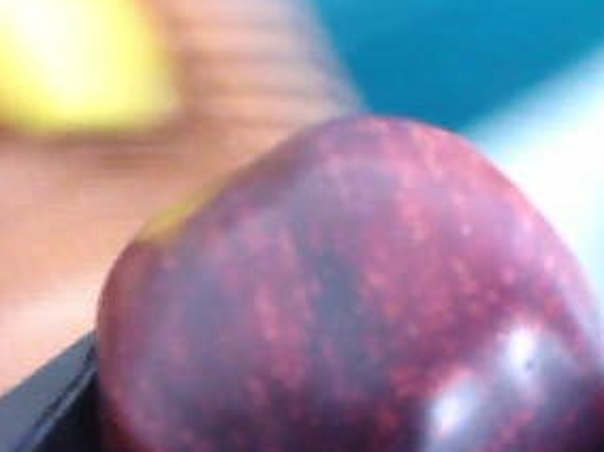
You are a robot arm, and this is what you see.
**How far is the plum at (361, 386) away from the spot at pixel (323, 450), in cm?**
0.7 cm

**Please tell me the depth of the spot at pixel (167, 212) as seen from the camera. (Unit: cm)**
11.7 cm

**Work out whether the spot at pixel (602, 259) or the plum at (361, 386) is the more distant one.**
the spot at pixel (602, 259)

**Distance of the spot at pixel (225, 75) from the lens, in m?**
0.259 m

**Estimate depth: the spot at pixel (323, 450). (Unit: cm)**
9.1 cm

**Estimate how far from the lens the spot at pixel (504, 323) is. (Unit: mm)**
95 mm

